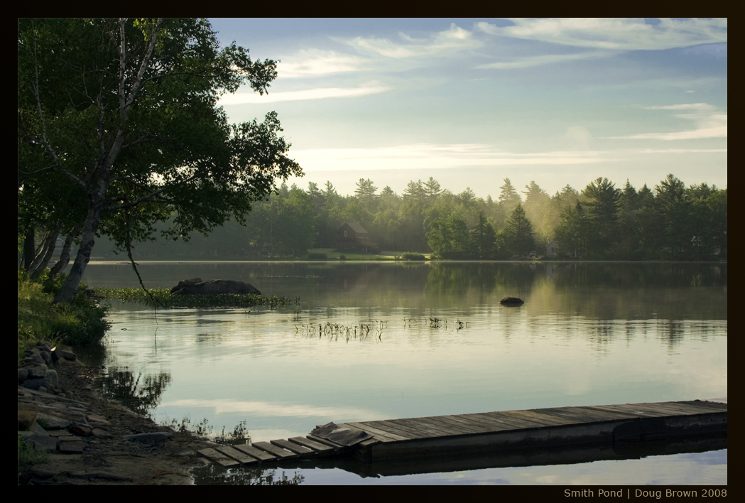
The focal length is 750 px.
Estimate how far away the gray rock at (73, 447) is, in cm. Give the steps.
Edge pixels: (58, 447), (84, 447)
Physical size ≈ 39.3 cm
Size in pixels = 84 - 58 = 26 px
Distance = focal length * physical size / size in pixels = 750 * 39.3 / 26 = 1133.7 cm
